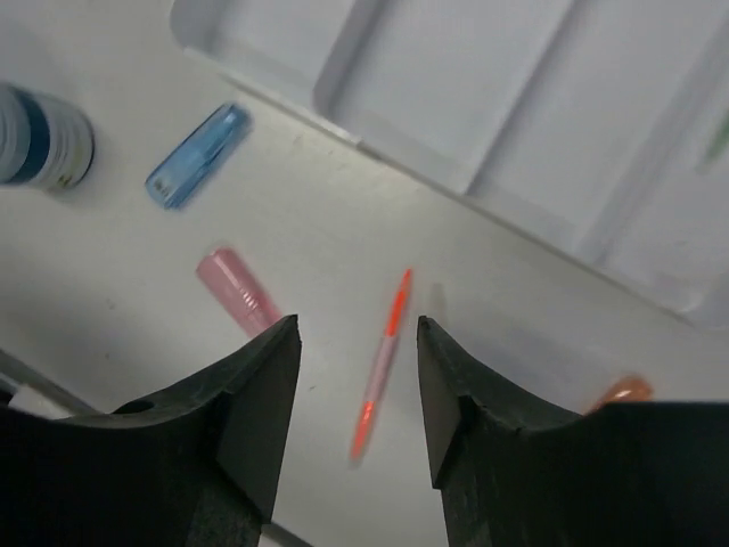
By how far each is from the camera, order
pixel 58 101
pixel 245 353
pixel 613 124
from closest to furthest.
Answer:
pixel 245 353
pixel 613 124
pixel 58 101

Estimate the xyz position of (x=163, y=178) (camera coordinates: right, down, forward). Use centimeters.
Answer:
(-14.1, -6.1, 29.6)

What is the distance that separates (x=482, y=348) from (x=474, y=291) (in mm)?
38

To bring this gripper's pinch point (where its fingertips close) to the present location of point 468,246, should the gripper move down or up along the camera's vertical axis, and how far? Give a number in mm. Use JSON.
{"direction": "up", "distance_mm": 34}

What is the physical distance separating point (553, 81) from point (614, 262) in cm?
11.4

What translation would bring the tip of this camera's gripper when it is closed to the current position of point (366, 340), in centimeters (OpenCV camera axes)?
(0.0, 2.8, 15.3)

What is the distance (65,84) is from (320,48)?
188 mm

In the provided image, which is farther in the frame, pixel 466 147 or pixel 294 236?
pixel 294 236

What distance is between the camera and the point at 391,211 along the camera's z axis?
0.946 ft

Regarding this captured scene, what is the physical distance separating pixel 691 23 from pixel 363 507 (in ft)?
1.200

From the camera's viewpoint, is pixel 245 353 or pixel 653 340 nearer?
pixel 245 353

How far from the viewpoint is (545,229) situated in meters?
0.273

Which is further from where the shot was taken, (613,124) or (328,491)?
(328,491)

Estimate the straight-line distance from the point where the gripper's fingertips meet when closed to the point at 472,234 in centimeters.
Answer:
15.5

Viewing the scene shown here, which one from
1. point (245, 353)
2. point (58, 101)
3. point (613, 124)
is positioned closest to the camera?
point (245, 353)

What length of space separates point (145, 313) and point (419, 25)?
272 millimetres

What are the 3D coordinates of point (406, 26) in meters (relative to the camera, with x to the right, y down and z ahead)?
(0.019, -0.148, 0.270)

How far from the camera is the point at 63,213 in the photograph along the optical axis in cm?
32.6

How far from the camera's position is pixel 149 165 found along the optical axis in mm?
311

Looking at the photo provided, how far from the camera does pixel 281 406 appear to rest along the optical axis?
0.119m

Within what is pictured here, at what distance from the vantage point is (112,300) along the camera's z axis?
0.329 metres

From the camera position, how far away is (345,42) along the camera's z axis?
0.898 feet

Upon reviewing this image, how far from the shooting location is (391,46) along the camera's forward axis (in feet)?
0.893

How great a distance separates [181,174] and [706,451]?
31.3 cm

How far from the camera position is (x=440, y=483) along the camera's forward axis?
94 mm

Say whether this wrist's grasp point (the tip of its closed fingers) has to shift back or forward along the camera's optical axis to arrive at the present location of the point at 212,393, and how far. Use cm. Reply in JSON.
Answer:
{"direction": "back", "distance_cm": 6.6}

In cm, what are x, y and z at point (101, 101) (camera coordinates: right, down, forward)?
(-19.1, -11.8, 31.0)
